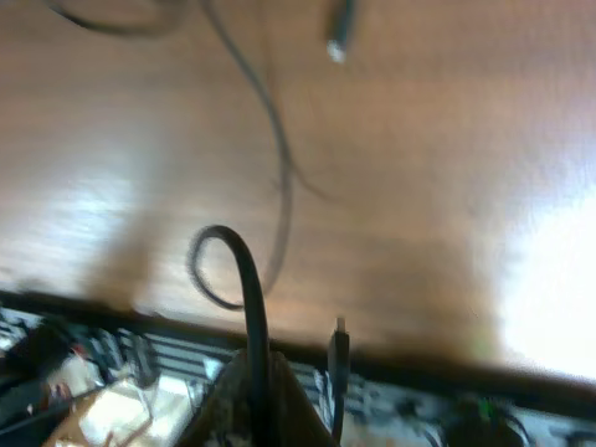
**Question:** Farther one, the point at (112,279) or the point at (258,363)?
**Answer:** The point at (112,279).

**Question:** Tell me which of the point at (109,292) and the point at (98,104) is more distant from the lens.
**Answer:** The point at (109,292).

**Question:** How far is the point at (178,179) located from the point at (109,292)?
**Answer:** 20.0 centimeters.

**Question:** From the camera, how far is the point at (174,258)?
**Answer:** 41.2 centimeters.

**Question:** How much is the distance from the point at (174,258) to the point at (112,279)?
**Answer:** 10.5 centimeters.

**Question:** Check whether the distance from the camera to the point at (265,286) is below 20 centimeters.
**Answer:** No.

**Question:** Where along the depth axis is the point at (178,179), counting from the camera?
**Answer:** 36.5 centimeters.

